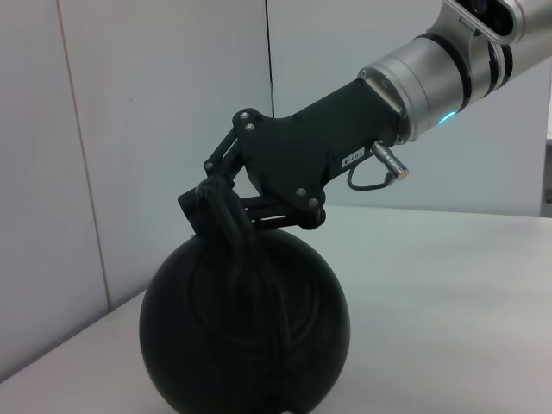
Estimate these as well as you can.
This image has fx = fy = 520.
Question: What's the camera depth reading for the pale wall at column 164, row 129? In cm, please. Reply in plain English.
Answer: It's 62 centimeters away.

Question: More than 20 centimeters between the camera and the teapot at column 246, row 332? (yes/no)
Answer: Yes.

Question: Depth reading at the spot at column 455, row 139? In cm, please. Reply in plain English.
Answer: It's roughly 75 centimeters from the lens.

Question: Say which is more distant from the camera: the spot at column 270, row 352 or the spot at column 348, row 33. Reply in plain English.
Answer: The spot at column 348, row 33 is the more distant one.

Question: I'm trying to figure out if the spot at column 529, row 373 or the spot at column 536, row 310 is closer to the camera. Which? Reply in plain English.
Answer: Pretty sure it's the spot at column 529, row 373.

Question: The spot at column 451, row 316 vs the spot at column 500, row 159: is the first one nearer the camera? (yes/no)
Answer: Yes.

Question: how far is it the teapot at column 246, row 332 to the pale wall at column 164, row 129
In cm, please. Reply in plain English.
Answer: The distance is about 38 centimeters.

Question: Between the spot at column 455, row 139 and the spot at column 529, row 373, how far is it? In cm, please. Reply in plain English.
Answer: ~43 centimeters

